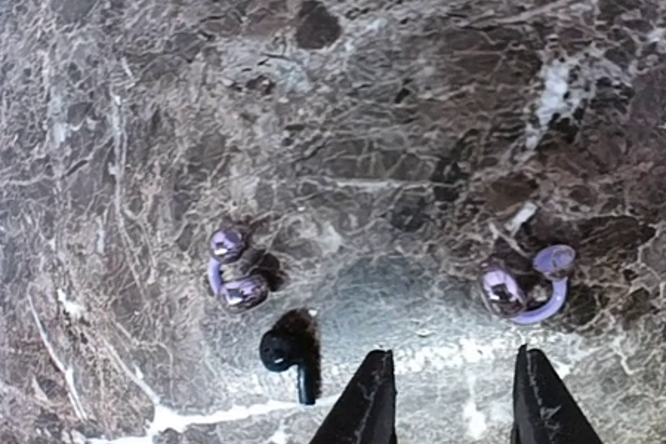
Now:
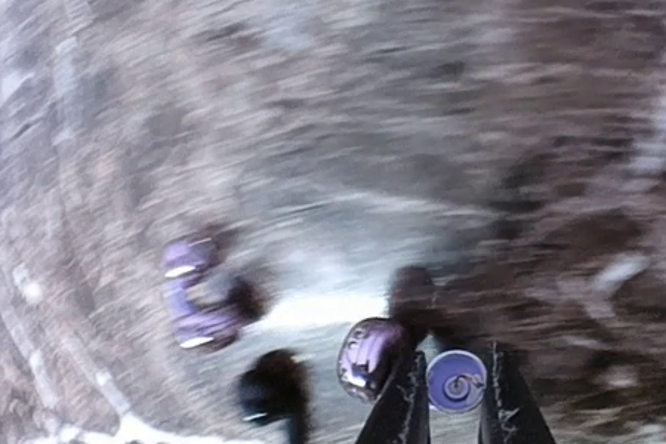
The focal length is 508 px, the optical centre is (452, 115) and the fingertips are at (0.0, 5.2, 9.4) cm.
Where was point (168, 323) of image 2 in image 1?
[207, 304]
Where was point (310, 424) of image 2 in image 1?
[321, 371]
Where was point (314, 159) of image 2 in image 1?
[315, 162]
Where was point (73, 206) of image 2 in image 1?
[126, 222]
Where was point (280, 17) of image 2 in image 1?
[288, 71]
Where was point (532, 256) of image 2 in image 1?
[467, 210]
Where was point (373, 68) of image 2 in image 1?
[351, 99]
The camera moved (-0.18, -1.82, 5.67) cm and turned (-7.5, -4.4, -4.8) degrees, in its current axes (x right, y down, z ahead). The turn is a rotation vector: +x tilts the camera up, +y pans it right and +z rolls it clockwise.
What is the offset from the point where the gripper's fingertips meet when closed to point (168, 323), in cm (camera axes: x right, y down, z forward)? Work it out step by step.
Same point in image 1: (207, 304)
Lens distortion: significant, but it mostly cancels in the depth
Corrected for the turn = (207, 304) rotated by (7.5, 4.4, 4.8) degrees = (250, 209)
Shift in y = 209 − 323 = -114 px
Pixels from centre = 209 − 115 = 94 px
Depth = (focal length × move down − pixels from centre × move ahead) ÷ shift = (508 × (-1.82) − 94 × 5.67) ÷ (-114) = (-924.56 − 532.98) ÷ (-114) = -1457.54 ÷ (-114) = 12.8 cm
Right of the camera ≈ -8.6 cm
Down from the camera ≈ 6.3 cm
From the fingertips = (right, down, depth) − fingertips = (-8.6, 6.3, 12.8) − (0.0, 5.2, 9.4) = (-8.6, 1.1, 3.4) cm
Is that point where the fingertips would close? no
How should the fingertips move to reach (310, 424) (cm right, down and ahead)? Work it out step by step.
Same point in image 1: (321, 371)
Lens distortion: too large to triangulate
Estimated depth ≈ 11.5 cm
Right of the camera ≈ -3.8 cm
Down from the camera ≈ 8.3 cm
From the fingertips = (right, down, depth) − fingertips = (-3.8, 8.3, 11.5) − (0.0, 5.2, 9.4) = (-3.8, 3.1, 2.1) cm
Is that point where the fingertips would close? no
